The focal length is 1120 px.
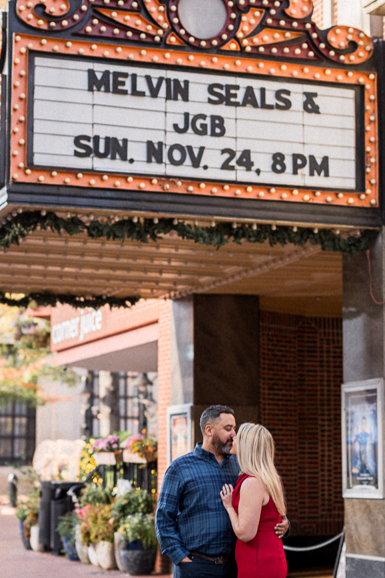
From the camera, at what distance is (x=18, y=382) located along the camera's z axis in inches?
1582

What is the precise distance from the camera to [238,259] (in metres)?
14.2

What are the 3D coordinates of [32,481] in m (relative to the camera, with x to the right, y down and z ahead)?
(-3.36, 4.04, 23.67)

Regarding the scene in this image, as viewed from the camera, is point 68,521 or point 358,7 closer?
point 358,7

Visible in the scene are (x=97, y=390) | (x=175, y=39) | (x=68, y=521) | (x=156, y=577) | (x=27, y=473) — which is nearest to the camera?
(x=175, y=39)

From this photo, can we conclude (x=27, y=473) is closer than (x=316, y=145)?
No

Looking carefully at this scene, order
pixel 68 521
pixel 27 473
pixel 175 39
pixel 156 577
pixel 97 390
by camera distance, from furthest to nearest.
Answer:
pixel 97 390, pixel 27 473, pixel 68 521, pixel 156 577, pixel 175 39

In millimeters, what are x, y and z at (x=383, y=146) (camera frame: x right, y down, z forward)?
(2047, -1529, 12004)

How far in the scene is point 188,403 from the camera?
1655 centimetres

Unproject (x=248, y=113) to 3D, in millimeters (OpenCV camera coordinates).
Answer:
(561, -1765, 11308)

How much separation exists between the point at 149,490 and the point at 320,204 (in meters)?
8.33

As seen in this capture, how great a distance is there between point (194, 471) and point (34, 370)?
1336 inches

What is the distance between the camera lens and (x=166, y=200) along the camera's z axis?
1090cm

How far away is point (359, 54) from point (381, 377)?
3439mm

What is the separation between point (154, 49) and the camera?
433 inches

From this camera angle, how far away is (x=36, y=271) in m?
14.8

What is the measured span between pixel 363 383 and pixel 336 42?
12.0ft

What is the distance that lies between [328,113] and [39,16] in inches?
125

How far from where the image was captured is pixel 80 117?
10676mm

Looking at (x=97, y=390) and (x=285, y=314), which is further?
(x=97, y=390)

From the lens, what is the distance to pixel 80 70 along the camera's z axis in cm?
1073

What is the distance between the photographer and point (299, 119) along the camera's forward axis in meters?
11.6

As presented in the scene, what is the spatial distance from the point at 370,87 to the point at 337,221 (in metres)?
1.52
